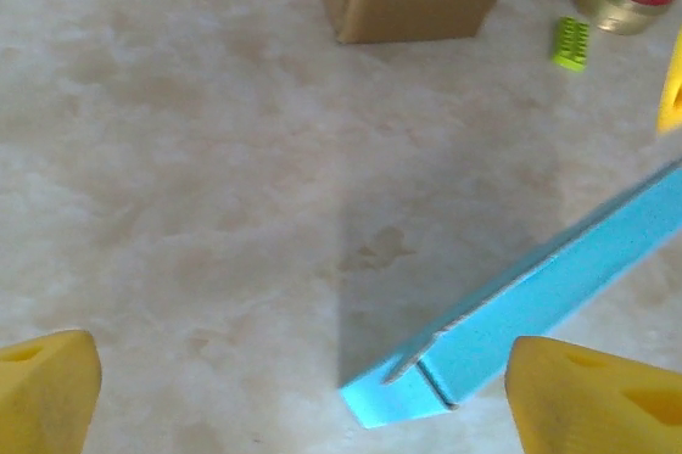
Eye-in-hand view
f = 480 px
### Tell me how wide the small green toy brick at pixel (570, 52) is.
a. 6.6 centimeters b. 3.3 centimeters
b. 3.3 centimeters

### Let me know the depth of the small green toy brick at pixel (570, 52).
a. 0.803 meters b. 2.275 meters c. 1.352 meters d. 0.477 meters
d. 0.477 meters

